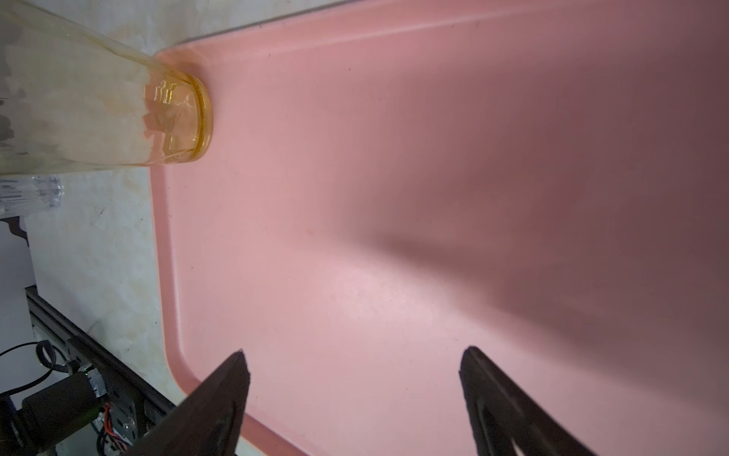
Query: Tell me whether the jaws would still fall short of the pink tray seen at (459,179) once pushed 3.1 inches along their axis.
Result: No.
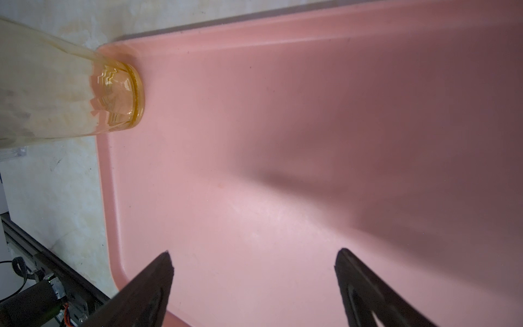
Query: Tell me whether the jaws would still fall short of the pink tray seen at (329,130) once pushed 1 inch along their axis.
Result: Yes.
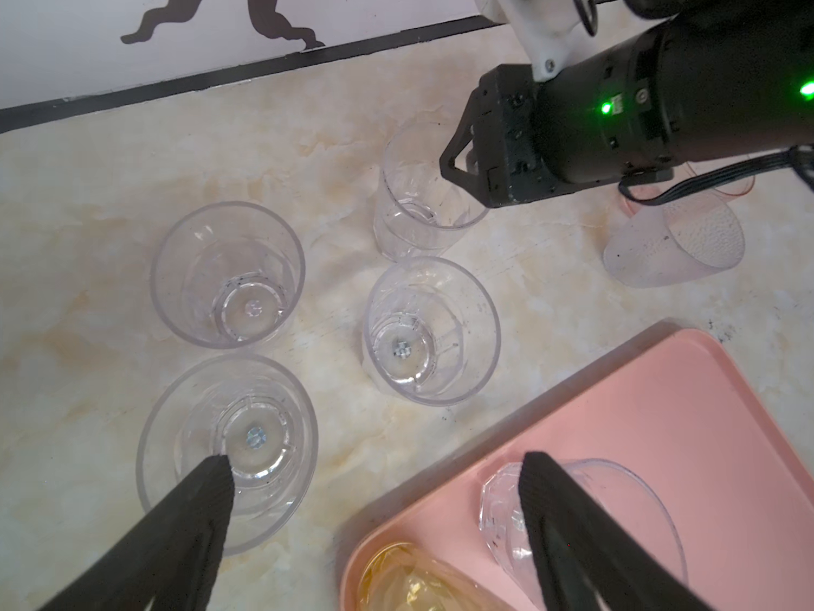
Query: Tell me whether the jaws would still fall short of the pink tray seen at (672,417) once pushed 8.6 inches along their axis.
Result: No.
